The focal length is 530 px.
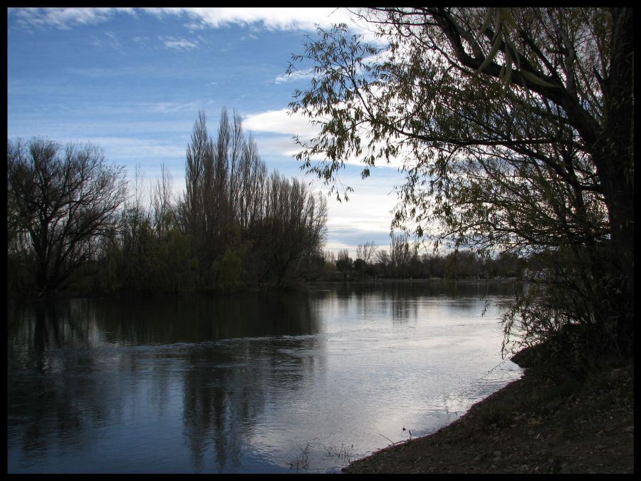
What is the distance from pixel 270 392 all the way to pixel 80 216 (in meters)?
30.8

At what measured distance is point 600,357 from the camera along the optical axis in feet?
25.6

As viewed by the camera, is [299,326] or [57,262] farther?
[57,262]

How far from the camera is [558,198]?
7.57 meters

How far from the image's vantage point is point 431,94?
26.0ft

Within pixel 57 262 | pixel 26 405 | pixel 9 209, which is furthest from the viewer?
pixel 57 262

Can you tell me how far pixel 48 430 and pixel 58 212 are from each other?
31128 millimetres

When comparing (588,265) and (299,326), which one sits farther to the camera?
(299,326)

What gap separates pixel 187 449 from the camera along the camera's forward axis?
23.0ft

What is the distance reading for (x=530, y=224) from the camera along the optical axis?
764 cm

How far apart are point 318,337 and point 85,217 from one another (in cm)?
2524

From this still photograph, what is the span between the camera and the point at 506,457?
17.2 ft

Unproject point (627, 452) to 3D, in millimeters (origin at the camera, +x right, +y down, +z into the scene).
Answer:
(2509, 1733, 4363)

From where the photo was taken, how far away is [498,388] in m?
10.0

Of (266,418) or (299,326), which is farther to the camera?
(299,326)

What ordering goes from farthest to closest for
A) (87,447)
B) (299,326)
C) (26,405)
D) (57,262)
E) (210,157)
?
1. (210,157)
2. (57,262)
3. (299,326)
4. (26,405)
5. (87,447)

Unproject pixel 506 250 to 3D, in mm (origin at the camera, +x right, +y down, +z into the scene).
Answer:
(2807, 150, 8055)

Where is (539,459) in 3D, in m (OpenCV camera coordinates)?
(2.00, 2.00, 4.89)

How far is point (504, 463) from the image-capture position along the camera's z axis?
16.6ft

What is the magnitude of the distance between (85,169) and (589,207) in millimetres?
34983

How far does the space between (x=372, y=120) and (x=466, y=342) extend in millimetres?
10271

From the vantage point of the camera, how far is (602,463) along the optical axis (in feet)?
14.2

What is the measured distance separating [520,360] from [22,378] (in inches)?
433
